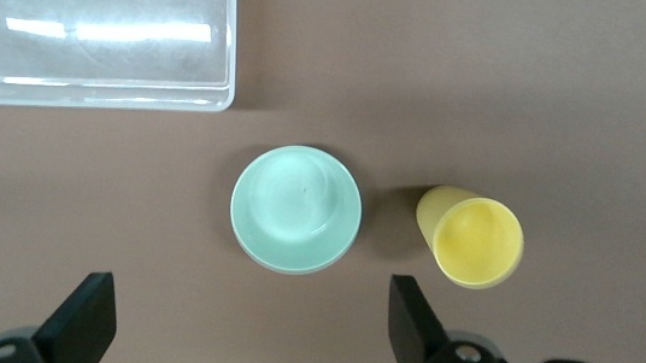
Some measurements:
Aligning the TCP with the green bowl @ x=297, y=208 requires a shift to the right.
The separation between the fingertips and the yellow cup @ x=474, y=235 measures 330 millimetres.
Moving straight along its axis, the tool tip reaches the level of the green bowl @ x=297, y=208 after 293 millimetres.
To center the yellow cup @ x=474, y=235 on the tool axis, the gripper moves 189 millimetres to the right and 63 millimetres down.
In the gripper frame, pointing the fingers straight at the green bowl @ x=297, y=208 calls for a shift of 26 millimetres to the right and 44 millimetres down.
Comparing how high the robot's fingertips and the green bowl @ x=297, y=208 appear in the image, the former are lower.
